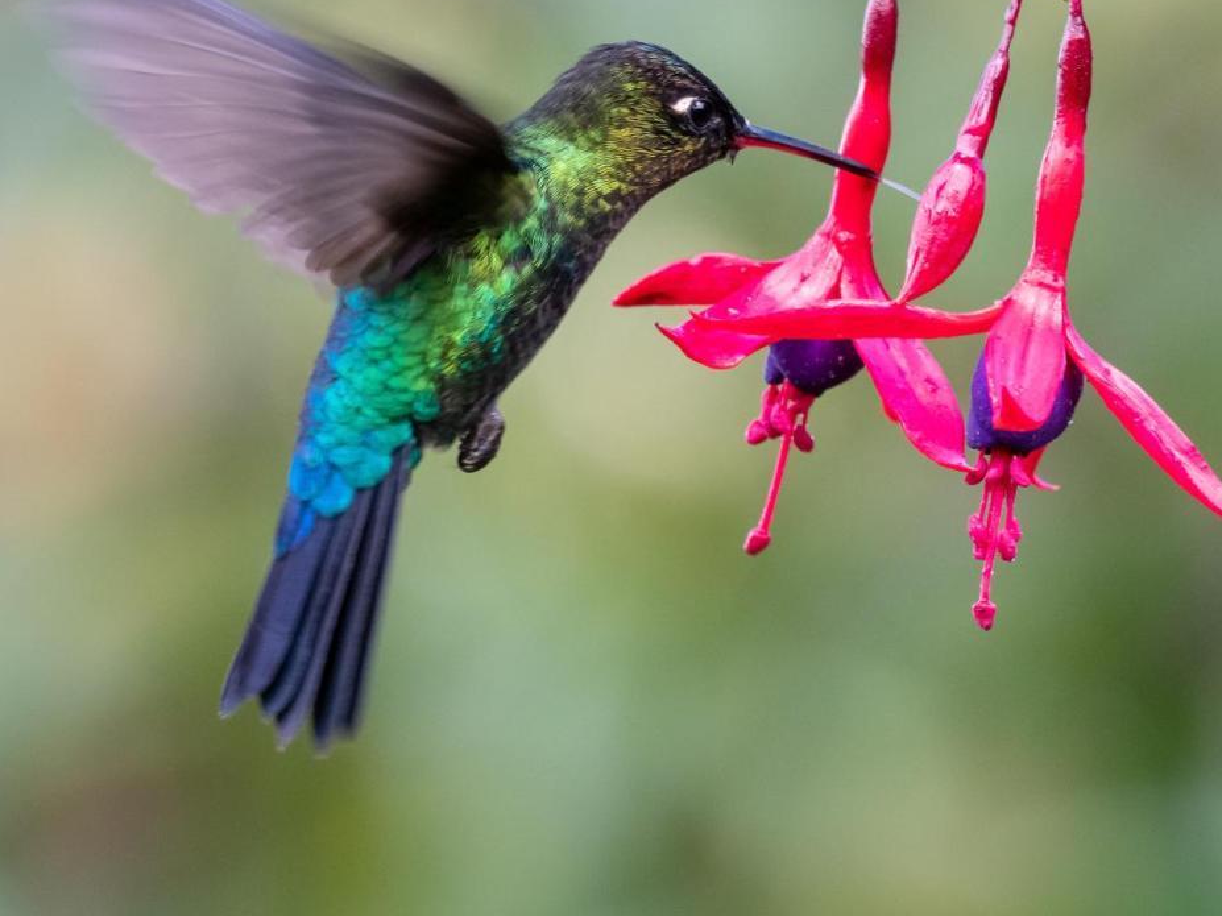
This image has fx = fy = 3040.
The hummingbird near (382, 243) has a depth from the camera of 40.0 centimeters.
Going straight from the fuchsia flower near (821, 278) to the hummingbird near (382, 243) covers 6.9 centimeters.
